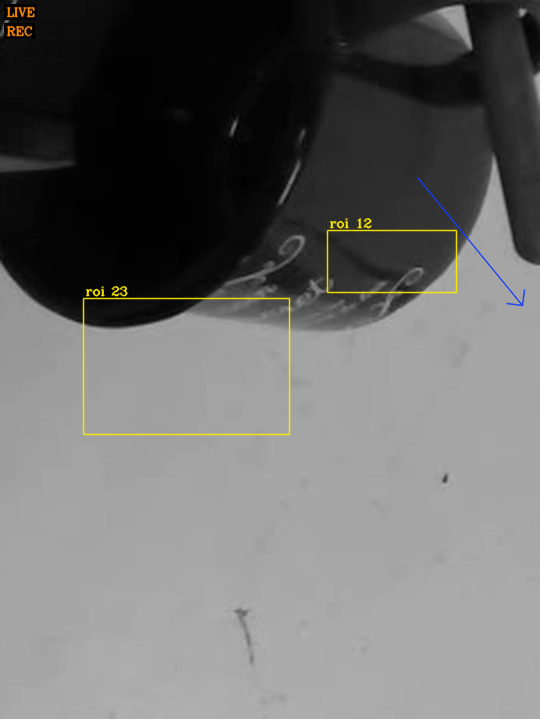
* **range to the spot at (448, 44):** 26cm
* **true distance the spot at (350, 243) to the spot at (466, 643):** 30cm
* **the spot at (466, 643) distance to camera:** 53cm
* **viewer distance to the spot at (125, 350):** 39cm
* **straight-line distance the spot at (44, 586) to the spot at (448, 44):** 20cm
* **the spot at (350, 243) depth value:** 26cm
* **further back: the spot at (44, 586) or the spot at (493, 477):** the spot at (493, 477)
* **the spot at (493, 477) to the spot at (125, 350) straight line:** 18cm
